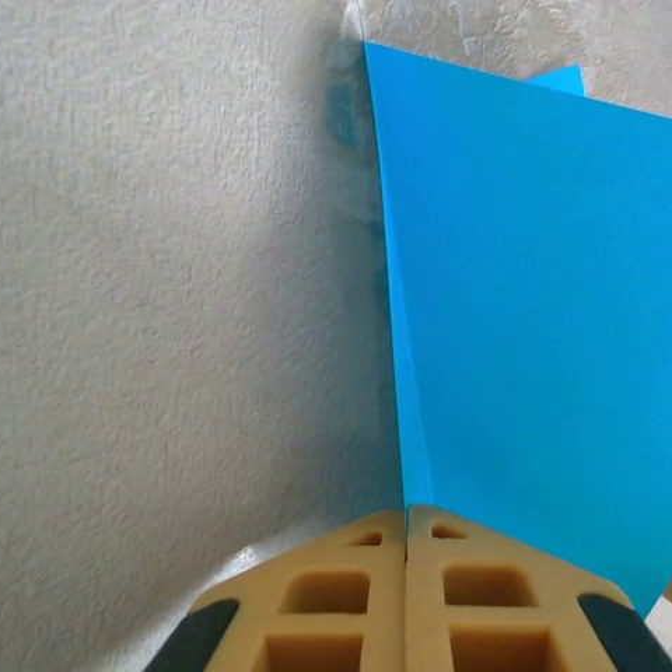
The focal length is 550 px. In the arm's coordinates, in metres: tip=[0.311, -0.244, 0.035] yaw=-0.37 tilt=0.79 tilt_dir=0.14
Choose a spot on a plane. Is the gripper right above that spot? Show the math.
Plane: at (587, 310)
Where the gripper would land: (341, 498)
Gap right in the image ≈ 0.035 m
Gap up in the image ≈ 0.038 m
Image right, in the arm's axes = (cos(yaw), sin(yaw)) = (cos(-0.37), sin(-0.37)) = (0.932, -0.362)
Image up, in the arm's axes = (-sin(yaw), cos(yaw)) = (0.362, 0.932)
Move = gap right · image right + gap up · image up = 0.035 · (0.932, -0.362) + 0.038 · (0.362, 0.932) = (0.046, 0.023) m
Target = tip + move = (0.311, -0.244) + (0.046, 0.023) = (0.357, -0.221) m
Distance to move = √(0.046² + 0.023²) = 0.051 m
Lined up (within 0.02 m)? 0.051 ≥ 0.02, so no
